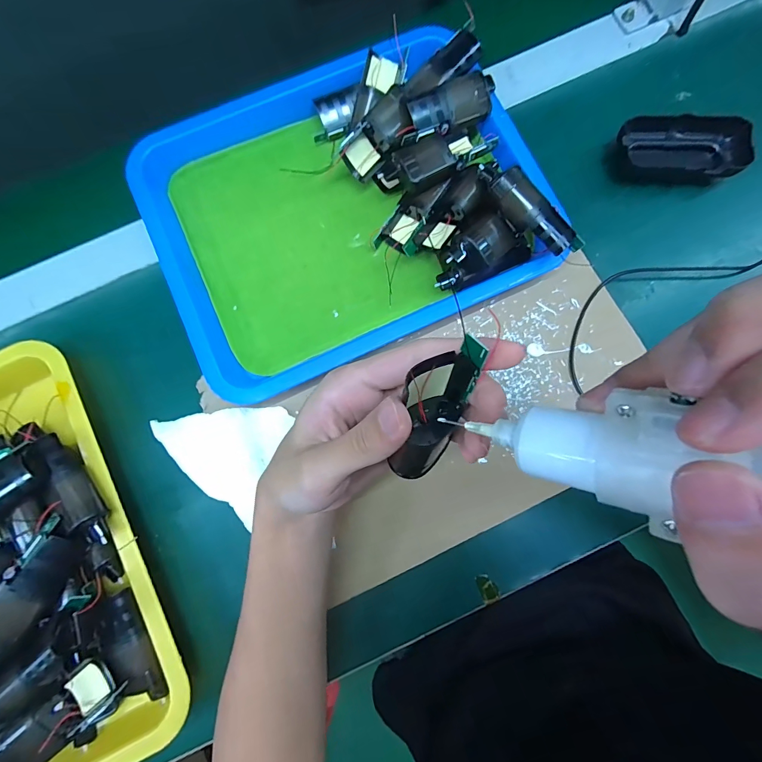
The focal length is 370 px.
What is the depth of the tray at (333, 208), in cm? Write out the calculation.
Edge pixels: (238, 100), (342, 366)
True span ≈ 25.3 cm
Span in the image = √((342 − 238)² + (366 − 100)²) = 286 px
Distance from the camera = focal length × true span ÷ span in the image = 370 × 25.3 ÷ 286 = 32.7 cm
